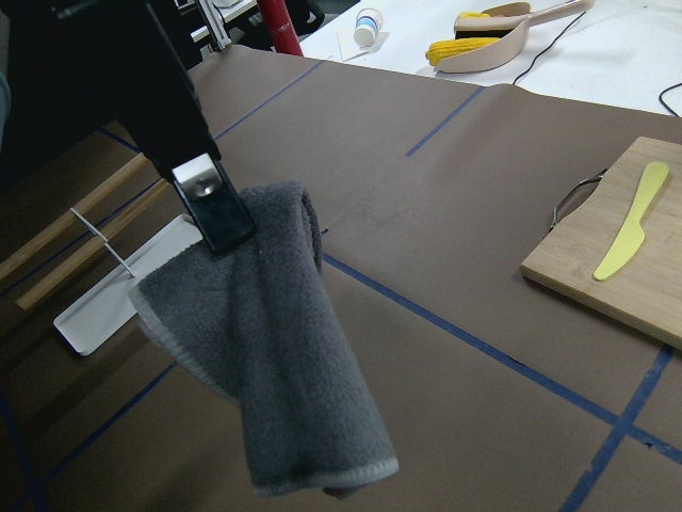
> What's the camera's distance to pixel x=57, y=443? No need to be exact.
54 centimeters
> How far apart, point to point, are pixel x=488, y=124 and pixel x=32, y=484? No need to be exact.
71 centimeters
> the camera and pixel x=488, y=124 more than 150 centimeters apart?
No
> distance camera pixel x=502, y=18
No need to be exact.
101 centimeters
